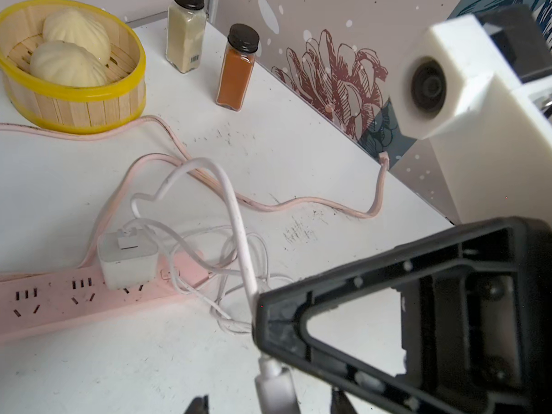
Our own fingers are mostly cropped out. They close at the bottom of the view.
How far in the gripper's pointing direction does the white adapter at 125,250 lie beyond the fingertips? A rough figure will do.
Answer: 16 centimeters
What is the lateral distance, with direction, from the gripper tips to the white adapter at 125,250? A rough figure will do.
Answer: left: 11 centimeters
